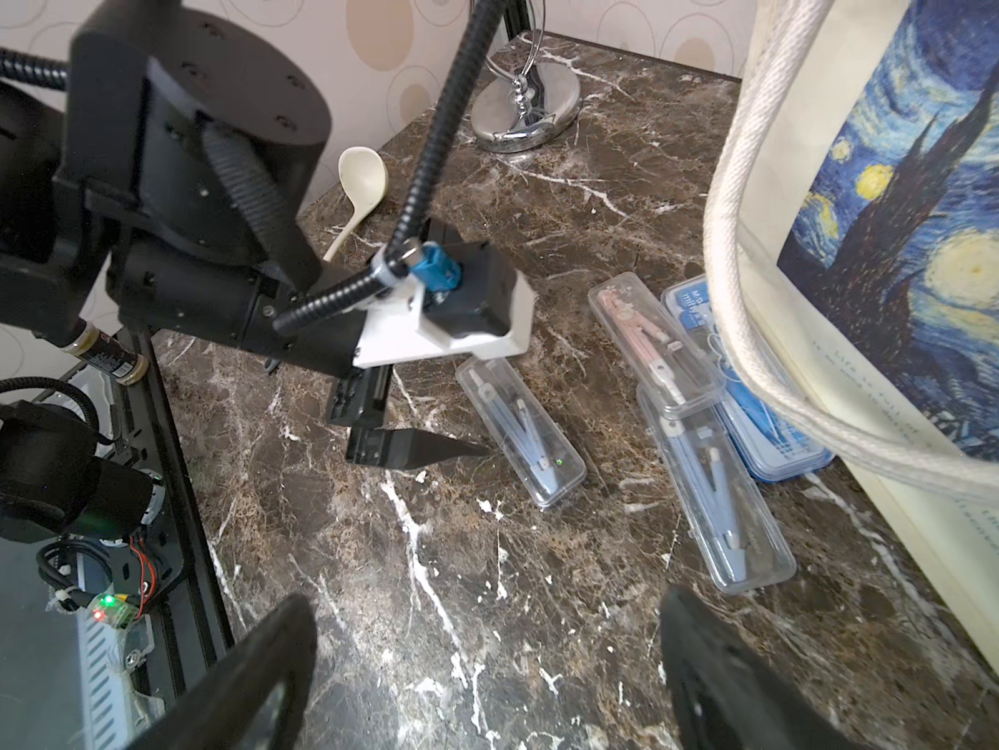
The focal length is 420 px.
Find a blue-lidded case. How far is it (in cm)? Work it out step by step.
Location: (780, 454)
Edge pixels: (666, 290), (800, 475)
Size in the image = √((800 − 666)² + (475 − 290)²) = 228 px
Actual size ≈ 15.7 cm
Distance = focal length × actual size ÷ size in the image = 420 × 15.7 ÷ 228 = 28.9 cm
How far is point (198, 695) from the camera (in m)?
0.07
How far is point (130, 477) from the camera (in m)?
0.39
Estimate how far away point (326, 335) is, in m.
0.21
